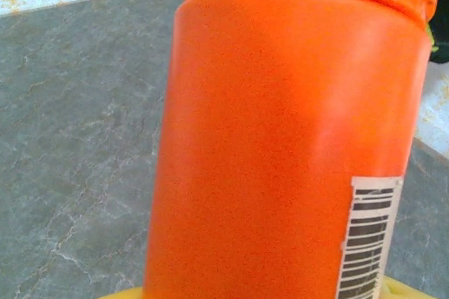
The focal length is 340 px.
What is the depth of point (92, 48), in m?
0.474
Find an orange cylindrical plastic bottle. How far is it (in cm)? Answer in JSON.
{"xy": [298, 64], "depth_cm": 5.1}
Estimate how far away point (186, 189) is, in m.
0.059
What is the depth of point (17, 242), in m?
0.281
